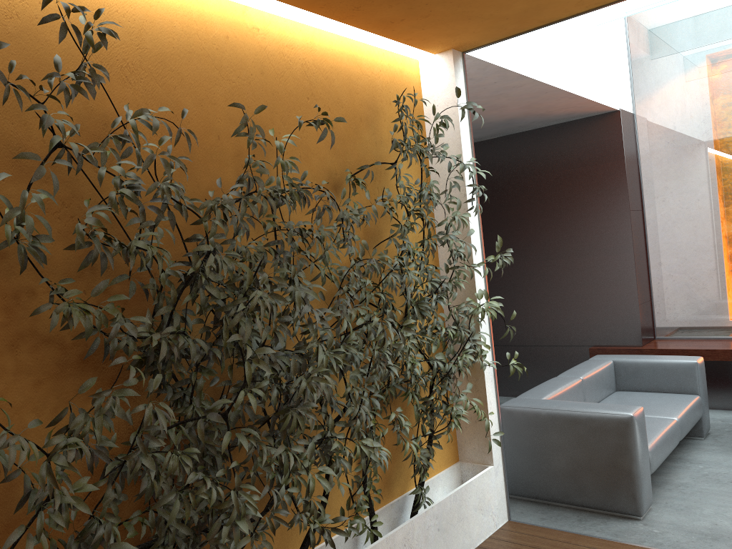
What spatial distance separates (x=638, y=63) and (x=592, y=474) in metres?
4.60

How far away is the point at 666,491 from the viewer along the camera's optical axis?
4276 millimetres

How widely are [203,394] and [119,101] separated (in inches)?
46.0

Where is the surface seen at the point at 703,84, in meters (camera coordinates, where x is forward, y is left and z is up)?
(6.30, -3.35, 1.89)

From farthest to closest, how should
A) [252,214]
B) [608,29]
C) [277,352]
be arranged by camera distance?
[608,29] > [252,214] > [277,352]

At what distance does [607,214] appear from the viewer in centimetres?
652

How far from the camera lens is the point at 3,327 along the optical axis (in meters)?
2.06

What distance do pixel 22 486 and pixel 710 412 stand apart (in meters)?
5.88

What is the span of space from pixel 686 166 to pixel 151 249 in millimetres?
5942

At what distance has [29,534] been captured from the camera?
1.66m

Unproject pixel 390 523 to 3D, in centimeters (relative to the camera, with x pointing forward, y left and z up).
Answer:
(350, -14, -138)

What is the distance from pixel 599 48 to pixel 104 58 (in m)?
5.03

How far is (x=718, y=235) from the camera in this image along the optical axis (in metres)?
6.32

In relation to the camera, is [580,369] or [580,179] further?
[580,179]

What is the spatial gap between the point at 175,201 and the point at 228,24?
111 centimetres

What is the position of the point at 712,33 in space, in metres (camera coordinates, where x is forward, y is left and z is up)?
(6.22, -3.40, 2.36)

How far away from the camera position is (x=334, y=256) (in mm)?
3316

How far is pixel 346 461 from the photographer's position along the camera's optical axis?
8.68 ft

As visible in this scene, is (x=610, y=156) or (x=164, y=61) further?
(x=610, y=156)

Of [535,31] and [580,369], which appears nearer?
[535,31]

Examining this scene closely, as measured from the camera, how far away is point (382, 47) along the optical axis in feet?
28.3

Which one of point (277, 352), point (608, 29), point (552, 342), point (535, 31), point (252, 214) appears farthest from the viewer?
point (552, 342)

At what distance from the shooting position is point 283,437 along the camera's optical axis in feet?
7.73
